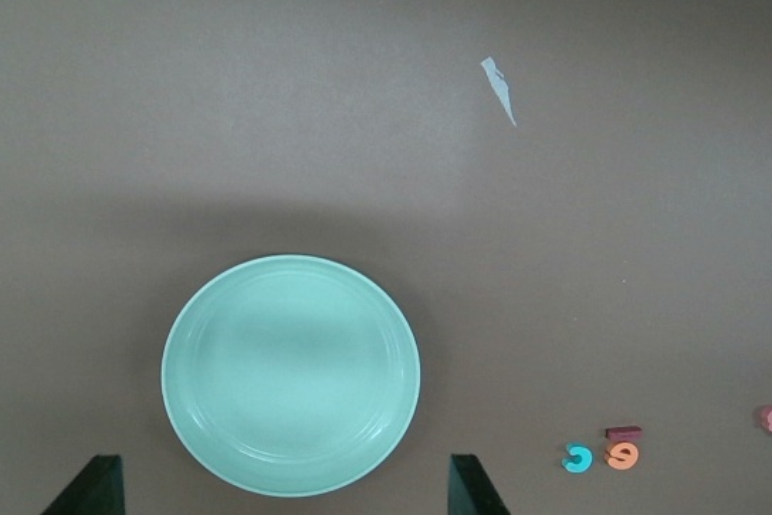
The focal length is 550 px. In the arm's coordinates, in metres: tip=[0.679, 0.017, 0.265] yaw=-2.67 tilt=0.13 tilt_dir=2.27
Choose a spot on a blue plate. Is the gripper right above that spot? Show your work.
Blue plate: pixel (291, 355)
Spot straight below the gripper: (298, 269)
Offset right in the picture ≈ -0.008 m
Offset up in the picture ≈ -0.072 m
Picture right, in the arm's axes = (cos(yaw), sin(yaw)) = (cos(-2.67), sin(-2.67)) = (-0.891, -0.454)
Picture up, in the arm's axes = (-sin(yaw), cos(yaw)) = (0.454, -0.891)
Move = offset right × picture right + offset up × picture up = -0.008 × (-0.891, -0.454) + (-0.072) × (0.454, -0.891) = (-0.026, 0.068) m
Goal = tip + move = (0.679, 0.017) + (-0.026, 0.068) = (0.653, 0.085) m
Length of the move = √((-0.026)² + 0.068²) = 0.073 m
Lined up (within 0.02 m)? 0.073 ≥ 0.02, so no
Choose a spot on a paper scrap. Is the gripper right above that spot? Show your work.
Paper scrap: pixel (495, 78)
Spot straight below the gripper: (298, 269)
Offset right in the picture ≈ 0.152 m
Offset up in the picture ≈ 0.138 m
Picture right, in the arm's axes = (cos(yaw), sin(yaw)) = (cos(-2.67), sin(-2.67)) = (-0.891, -0.454)
Picture up, in the arm's axes = (-sin(yaw), cos(yaw)) = (0.454, -0.891)
Move = offset right × picture right + offset up × picture up = 0.152 × (-0.891, -0.454) + 0.138 × (0.454, -0.891) = (-0.073, -0.192) m
Goal = tip + move = (0.679, 0.017) + (-0.073, -0.192) = (0.606, -0.175) m
Length of the move = √((-0.073)² + (-0.192)²) = 0.205 m
Lined up (within 0.02 m)? 0.205 ≥ 0.02, so no
